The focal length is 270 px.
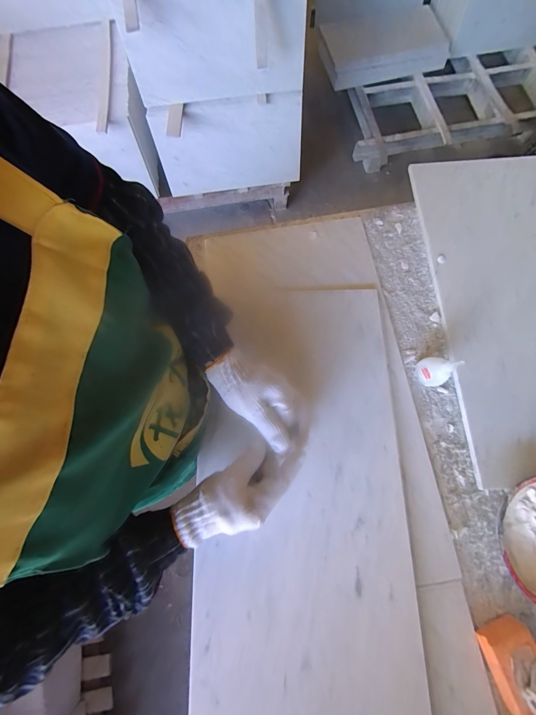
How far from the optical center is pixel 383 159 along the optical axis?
139.3cm

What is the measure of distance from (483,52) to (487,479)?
2.225m

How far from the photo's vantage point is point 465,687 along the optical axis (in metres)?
0.351

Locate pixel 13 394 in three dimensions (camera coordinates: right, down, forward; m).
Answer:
(-0.147, 0.022, 0.159)

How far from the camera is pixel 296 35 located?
2.879 feet

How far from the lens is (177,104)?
3.291 ft

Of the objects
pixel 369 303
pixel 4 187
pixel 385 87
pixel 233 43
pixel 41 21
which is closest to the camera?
pixel 4 187

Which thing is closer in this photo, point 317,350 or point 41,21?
point 317,350

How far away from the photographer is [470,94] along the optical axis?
139.7 centimetres

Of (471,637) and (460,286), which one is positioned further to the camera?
(460,286)

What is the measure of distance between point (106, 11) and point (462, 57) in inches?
66.23

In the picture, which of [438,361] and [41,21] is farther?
[41,21]

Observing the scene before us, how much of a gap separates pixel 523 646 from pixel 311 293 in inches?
21.62

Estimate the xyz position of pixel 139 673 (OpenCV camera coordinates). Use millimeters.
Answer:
(-471, 1157, 1008)

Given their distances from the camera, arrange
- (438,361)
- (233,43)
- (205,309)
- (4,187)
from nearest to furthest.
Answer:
(4,187) → (205,309) → (438,361) → (233,43)

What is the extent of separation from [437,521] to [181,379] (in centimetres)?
41.6

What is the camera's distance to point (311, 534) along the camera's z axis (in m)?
0.390

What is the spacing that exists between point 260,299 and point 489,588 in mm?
550

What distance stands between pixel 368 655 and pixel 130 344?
480 mm

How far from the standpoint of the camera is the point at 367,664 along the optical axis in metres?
0.352

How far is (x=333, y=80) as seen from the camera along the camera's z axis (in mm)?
1425

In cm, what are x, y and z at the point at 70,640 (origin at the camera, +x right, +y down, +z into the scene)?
(-18.0, 25.7, 25.0)

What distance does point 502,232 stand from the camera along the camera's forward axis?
1.678ft
